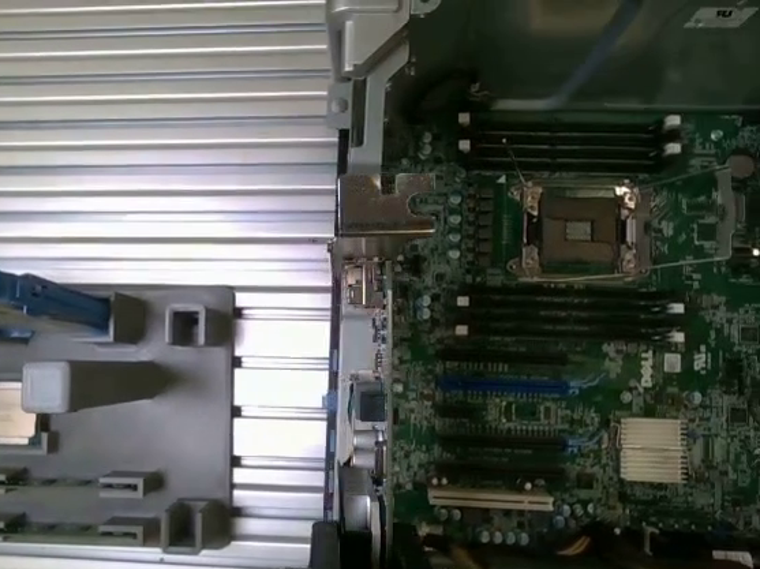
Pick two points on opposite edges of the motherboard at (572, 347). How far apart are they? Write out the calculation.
Actual size: about 30.7 cm
Edges: (572, 115), (572, 535)
Size in pixels = 535 - 115 = 420 px
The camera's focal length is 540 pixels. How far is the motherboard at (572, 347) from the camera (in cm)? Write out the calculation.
Distance from the camera = focal length * actual size / size in pixels = 540 * 30.7 / 420 = 39.5 cm
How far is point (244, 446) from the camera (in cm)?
42.3
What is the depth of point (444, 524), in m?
0.385
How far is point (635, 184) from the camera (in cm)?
39.2
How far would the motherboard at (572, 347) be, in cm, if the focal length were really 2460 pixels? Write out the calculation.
Distance from the camera = focal length * actual size / size in pixels = 2460 * 30.7 / 420 = 179.8 cm
